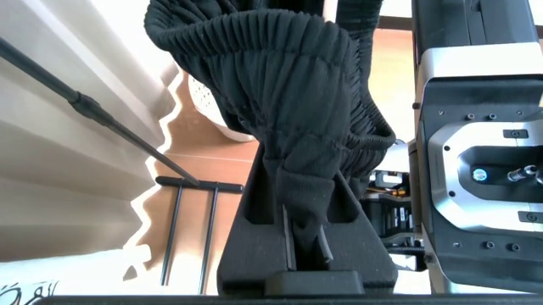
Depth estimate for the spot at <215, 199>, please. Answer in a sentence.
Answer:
I'd estimate 1.205 meters.
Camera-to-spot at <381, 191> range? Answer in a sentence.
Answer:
Its depth is about 1.105 meters.
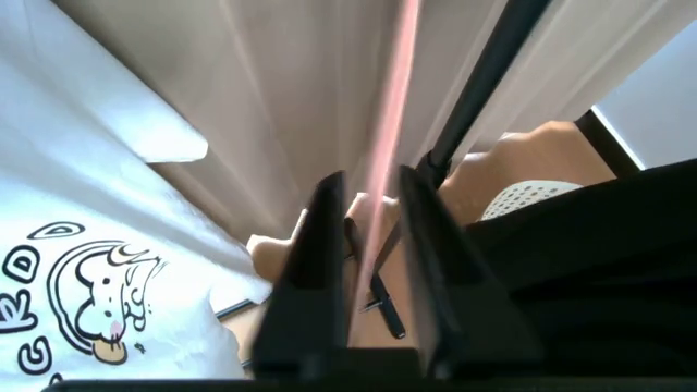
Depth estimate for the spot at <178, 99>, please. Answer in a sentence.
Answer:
I'd estimate 0.393 meters.
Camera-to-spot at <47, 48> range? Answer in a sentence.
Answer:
Its depth is about 0.257 meters.
